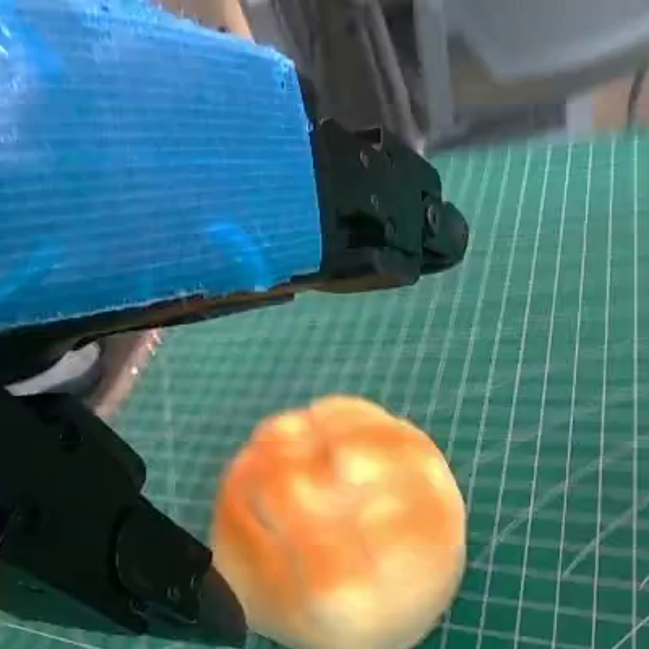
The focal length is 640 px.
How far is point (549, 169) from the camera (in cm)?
30.1
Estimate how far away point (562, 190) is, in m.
0.288
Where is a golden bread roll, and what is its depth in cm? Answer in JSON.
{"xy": [339, 534], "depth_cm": 16.0}
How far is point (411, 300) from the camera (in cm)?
27.3
